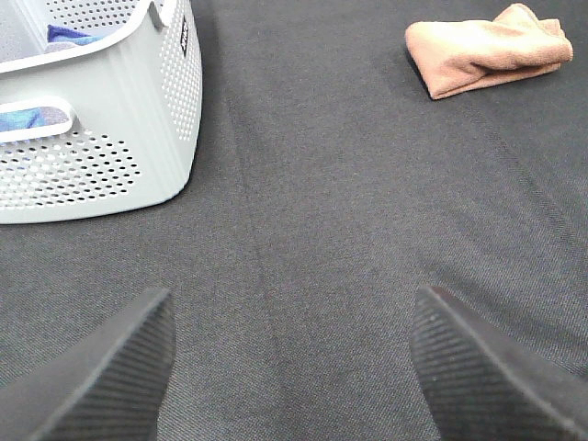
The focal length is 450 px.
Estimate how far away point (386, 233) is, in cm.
42.5
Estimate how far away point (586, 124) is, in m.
0.50
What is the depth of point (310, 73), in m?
0.59
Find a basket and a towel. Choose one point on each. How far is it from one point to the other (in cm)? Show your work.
Basket: at (102, 138), depth ≈ 37.8 cm
Towel: at (487, 48), depth ≈ 52.6 cm
Offset in the image plane ≈ 40.1 cm
Depth offset = 52.6 - 37.8 = 14.8 cm
Total distance = √(offset in the image plane² + depth offset²) = √(40.1² + 14.8²) = 42.7 cm
